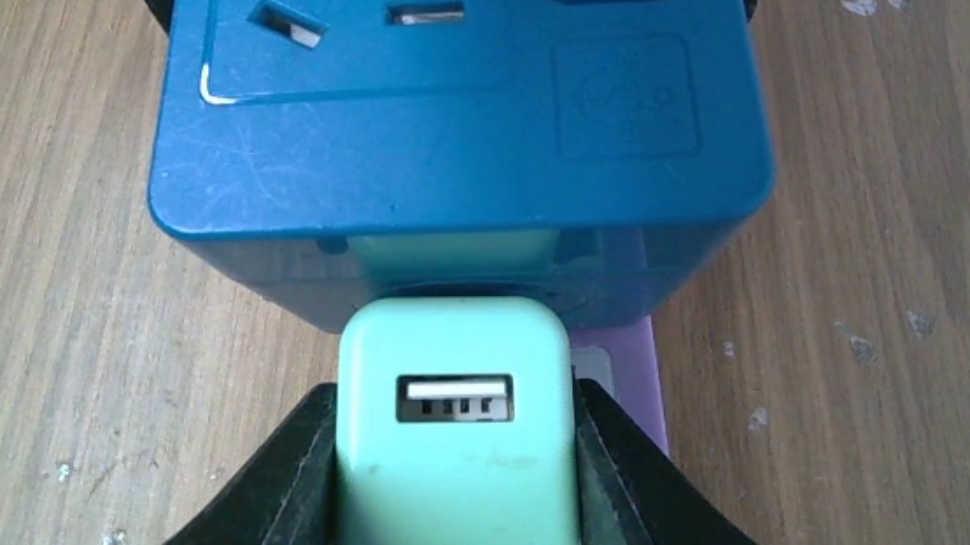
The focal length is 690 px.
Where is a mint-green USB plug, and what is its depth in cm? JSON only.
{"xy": [456, 421], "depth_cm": 7.2}
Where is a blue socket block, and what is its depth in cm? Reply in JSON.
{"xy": [459, 70], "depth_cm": 6.7}
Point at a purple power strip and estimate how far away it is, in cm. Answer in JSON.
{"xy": [615, 358], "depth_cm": 11.5}
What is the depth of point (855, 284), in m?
0.155
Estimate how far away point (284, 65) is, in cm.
6.8
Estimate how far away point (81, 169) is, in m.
0.167
